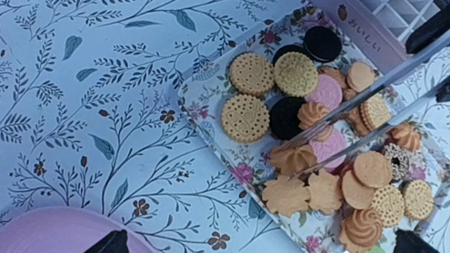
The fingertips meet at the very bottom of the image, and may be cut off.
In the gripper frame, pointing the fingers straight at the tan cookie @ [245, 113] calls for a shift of 1.5 cm left and 5.5 cm down.
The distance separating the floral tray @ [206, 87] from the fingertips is 22.7 cm.
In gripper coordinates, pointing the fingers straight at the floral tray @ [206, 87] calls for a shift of 5.5 cm left and 3.8 cm down.
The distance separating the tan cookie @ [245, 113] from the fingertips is 20.4 cm.
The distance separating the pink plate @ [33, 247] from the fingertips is 23.7 cm.
